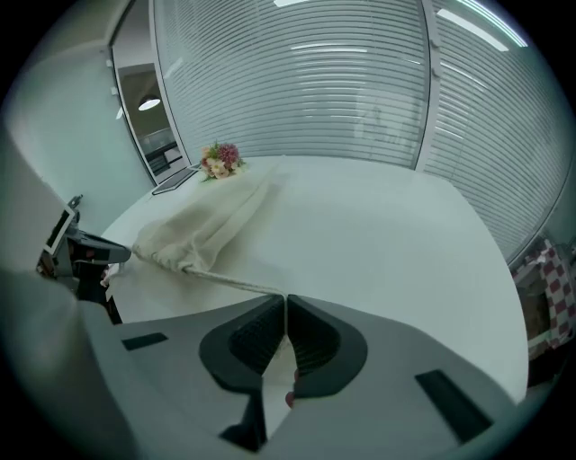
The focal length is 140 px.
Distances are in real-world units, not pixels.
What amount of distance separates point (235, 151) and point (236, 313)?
422 mm

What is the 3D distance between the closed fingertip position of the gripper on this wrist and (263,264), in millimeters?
51

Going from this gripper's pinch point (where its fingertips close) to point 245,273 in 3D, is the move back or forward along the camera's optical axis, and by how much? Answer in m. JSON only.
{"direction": "forward", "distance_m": 0.039}

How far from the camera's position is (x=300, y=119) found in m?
0.385

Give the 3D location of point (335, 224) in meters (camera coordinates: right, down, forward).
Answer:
(0.069, -0.007, 0.192)

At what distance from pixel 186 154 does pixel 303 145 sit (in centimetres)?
70.5

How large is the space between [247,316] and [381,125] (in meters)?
0.538

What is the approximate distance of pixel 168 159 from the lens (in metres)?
1.463

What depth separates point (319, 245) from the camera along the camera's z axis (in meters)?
0.166

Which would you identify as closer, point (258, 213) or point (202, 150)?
point (258, 213)

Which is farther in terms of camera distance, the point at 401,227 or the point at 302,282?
the point at 401,227

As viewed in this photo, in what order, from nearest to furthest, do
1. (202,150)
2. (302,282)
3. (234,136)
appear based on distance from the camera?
(302,282)
(202,150)
(234,136)

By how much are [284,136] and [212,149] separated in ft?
0.849

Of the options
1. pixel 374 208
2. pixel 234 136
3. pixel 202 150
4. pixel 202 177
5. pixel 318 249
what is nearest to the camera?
pixel 318 249

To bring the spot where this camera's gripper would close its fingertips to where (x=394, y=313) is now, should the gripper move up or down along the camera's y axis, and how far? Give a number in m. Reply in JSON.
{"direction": "down", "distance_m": 0.028}

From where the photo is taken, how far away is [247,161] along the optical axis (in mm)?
482

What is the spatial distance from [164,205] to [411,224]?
58.8 centimetres

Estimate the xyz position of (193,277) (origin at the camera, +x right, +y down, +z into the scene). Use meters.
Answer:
(-0.121, 0.063, 0.149)

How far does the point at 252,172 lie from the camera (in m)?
0.377

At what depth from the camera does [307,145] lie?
1.438ft

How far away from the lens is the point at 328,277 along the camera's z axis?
0.446ft

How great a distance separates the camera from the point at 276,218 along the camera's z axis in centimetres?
20.9

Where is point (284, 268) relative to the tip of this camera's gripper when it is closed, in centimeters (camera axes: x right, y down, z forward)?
(0.4, -0.9, 4.1)

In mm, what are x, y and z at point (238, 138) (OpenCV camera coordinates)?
(-208, -385, 498)

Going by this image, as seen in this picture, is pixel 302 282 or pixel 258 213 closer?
pixel 302 282

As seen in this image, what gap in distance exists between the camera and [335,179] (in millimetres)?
297
